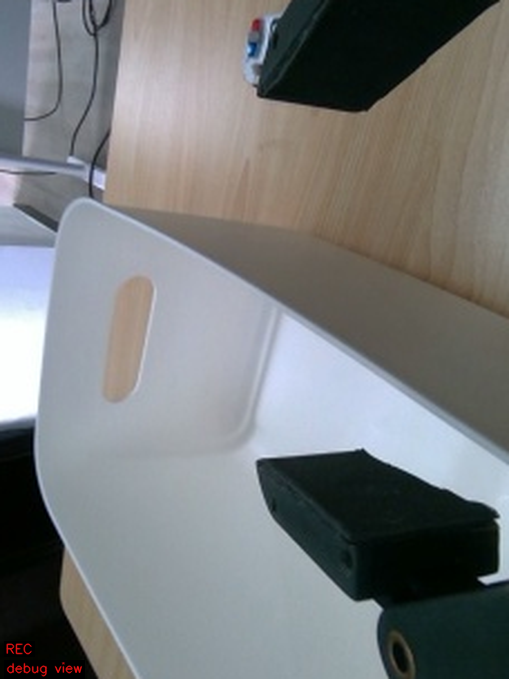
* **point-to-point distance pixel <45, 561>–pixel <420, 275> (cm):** 165.5
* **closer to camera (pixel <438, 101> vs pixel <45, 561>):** pixel <438, 101>
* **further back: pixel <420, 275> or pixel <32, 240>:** pixel <32, 240>
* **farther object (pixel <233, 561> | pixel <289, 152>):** pixel <289, 152>
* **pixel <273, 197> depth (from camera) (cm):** 32.9
